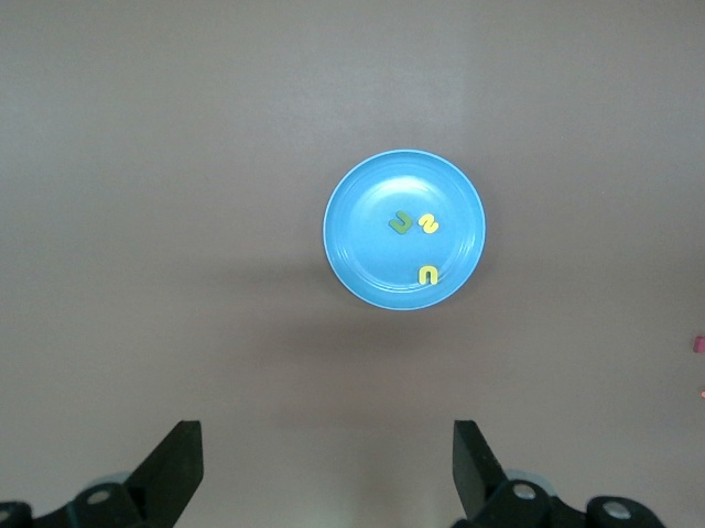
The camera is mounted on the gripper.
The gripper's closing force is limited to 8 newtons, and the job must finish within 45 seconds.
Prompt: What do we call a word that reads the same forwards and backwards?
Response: A word that reads the same in both directions is called a palindrome.

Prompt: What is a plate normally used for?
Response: Serving or holding food

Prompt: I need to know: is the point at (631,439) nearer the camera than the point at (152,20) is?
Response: No.

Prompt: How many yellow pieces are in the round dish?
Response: Two

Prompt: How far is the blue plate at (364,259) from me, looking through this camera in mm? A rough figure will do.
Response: The blue plate at (364,259) is at a depth of 547 millimeters.

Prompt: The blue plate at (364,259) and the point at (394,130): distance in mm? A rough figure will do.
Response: The distance of the blue plate at (364,259) from the point at (394,130) is about 163 millimeters.

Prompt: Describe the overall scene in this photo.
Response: A round blue plate sits on a plain greyish surface with a few small green and yellow letter-like pieces on it. Two black gripper fingers reach in from the bottom edge. A small pinkish-red object is partly visible at the right edge.

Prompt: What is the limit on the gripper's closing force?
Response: The closing force is limited to 8 newtons.

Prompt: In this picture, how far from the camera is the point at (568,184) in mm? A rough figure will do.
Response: From where the picture was taken, the point at (568,184) is about 530 millimeters away.

